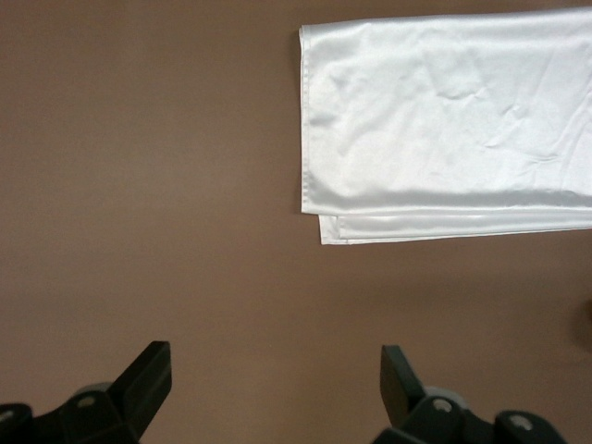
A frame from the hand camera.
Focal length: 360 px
[request] How far is the spot at pixel x=88, y=350 from me, looking through this camera? Reply in plain English.
[reply] Close to 61.8 centimeters.
[request] distance from camera to the spot at pixel x=136, y=33? Reply in plain English.
[reply] The camera is 58.9 centimeters from the spot at pixel x=136, y=33.
[request] please estimate depth for the spot at pixel x=81, y=409
Reply in plain English.
[reply] Somewhere near 10.4 centimeters.
[request] Estimate the camera's range to the spot at pixel x=137, y=353. Reply in plain English.
[reply] Approximately 61.9 centimeters.
[request] Distance of the spot at pixel x=406, y=281 from camera < 40 centimeters?
[reply] No.
